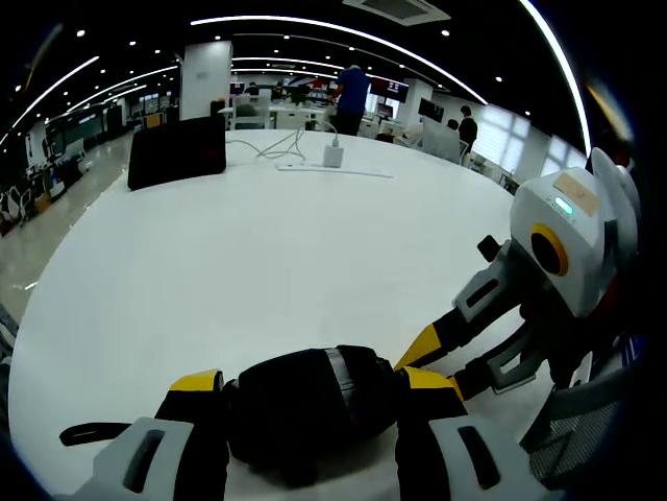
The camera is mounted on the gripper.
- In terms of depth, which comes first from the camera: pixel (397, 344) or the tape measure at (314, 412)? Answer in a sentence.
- Out of pixel (397, 344) and the tape measure at (314, 412), closest to the camera is the tape measure at (314, 412).
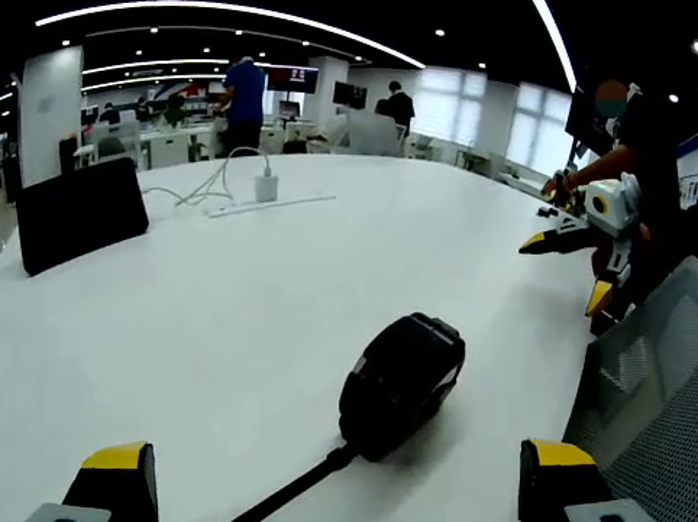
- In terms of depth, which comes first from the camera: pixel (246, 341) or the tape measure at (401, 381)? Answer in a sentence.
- Out of pixel (246, 341) and the tape measure at (401, 381), closest to the camera is the tape measure at (401, 381).
